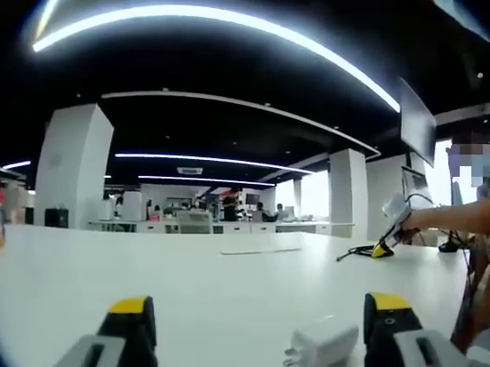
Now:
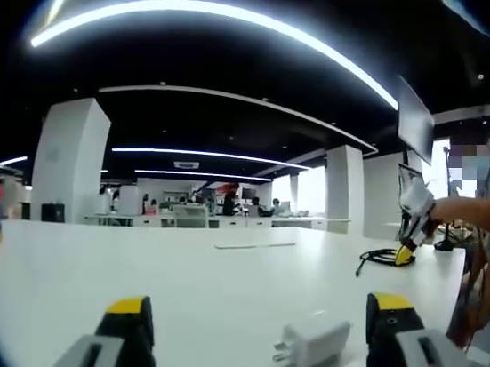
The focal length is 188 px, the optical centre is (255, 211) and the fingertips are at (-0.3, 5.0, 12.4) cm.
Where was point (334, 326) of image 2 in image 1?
[342, 331]
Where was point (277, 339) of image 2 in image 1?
[286, 345]
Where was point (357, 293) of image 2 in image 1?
[359, 296]
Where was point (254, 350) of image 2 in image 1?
[260, 354]
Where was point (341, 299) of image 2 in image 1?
[346, 303]
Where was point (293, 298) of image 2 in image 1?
[300, 303]
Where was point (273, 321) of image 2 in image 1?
[280, 326]
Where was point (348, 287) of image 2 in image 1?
[352, 291]
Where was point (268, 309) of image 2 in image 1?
[275, 315]
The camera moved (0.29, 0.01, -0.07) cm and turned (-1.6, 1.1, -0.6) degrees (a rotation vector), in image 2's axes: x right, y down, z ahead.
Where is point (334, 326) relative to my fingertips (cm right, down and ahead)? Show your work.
In image 1: (342, 331)
Lens distortion: too large to triangulate
Depth ≈ 11.1 cm
Right of the camera ≈ 5.8 cm
Down from the camera ≈ 8.6 cm
Offset = (right, down, depth) − fingertips = (5.8, 8.6, 11.1) − (-0.3, 5.0, 12.4) = (6.1, 3.6, -1.3) cm
Between the fingers? no
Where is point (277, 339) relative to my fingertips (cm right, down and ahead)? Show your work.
In image 1: (286, 345)
Lens distortion: too large to triangulate
Depth ≈ 15.0 cm
Right of the camera ≈ 2.1 cm
Down from the camera ≈ 12.5 cm
Offset = (right, down, depth) − fingertips = (2.1, 12.5, 15.0) − (-0.3, 5.0, 12.4) = (2.4, 7.5, 2.6) cm
Between the fingers? no
